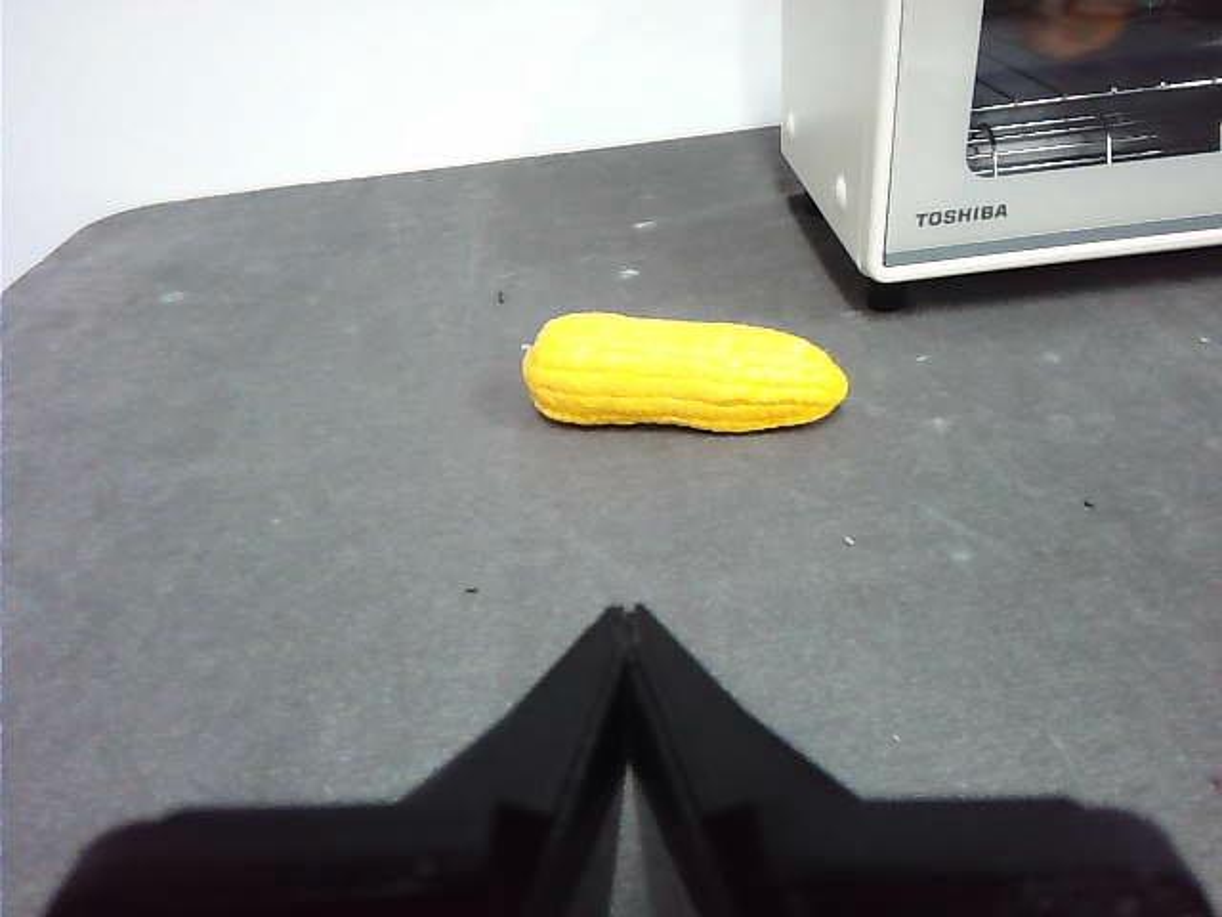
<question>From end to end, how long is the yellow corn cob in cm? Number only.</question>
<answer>13.5</answer>
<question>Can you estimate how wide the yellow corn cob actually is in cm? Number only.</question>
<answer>4.3</answer>
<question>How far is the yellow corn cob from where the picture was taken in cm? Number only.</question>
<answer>35.7</answer>
